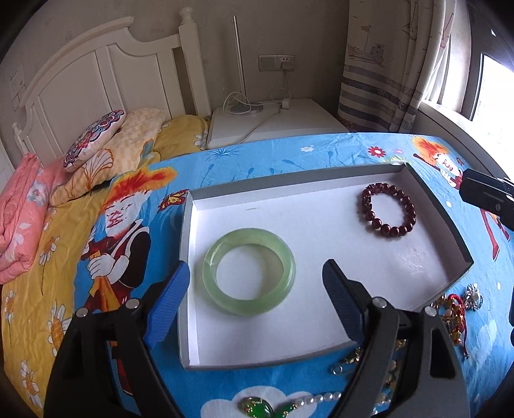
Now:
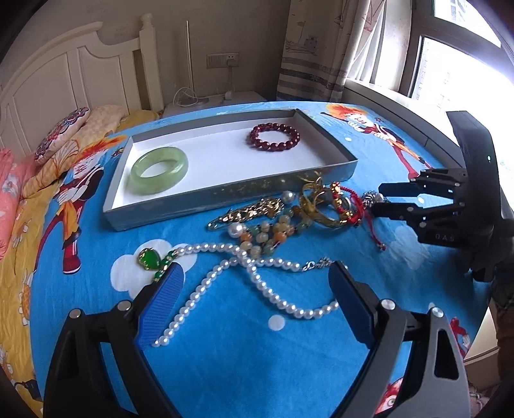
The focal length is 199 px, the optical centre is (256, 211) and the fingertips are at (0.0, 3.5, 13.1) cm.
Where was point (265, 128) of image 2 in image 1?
[375, 192]
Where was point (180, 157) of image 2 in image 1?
[281, 252]
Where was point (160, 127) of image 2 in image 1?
[235, 182]
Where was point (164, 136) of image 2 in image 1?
[241, 194]
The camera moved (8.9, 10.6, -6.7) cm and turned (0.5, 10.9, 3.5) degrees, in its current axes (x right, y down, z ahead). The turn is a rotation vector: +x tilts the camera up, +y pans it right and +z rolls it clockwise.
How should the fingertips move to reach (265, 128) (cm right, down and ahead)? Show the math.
Same point in image 1: (375, 192)
Lens distortion: too large to triangulate
Depth by eye ~ 30.7 cm
Right of the camera ~ 1.4 cm
Down from the camera ~ -13.7 cm
Offset = (right, down, depth) - fingertips = (1.4, -13.7, 30.7) - (0.0, 3.5, 13.1) = (1.4, -17.2, 17.6) cm
If I closed now, would that point be between the fingertips? no
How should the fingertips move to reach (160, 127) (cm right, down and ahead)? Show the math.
Same point in image 1: (235, 182)
Lens distortion: too large to triangulate
Depth by eye ~ 26.9 cm
Right of the camera ~ -15.3 cm
Down from the camera ~ -13.4 cm
Offset = (right, down, depth) - fingertips = (-15.3, -13.4, 26.9) - (0.0, 3.5, 13.1) = (-15.3, -16.9, 13.8) cm
If I closed now, would that point be between the fingertips? no
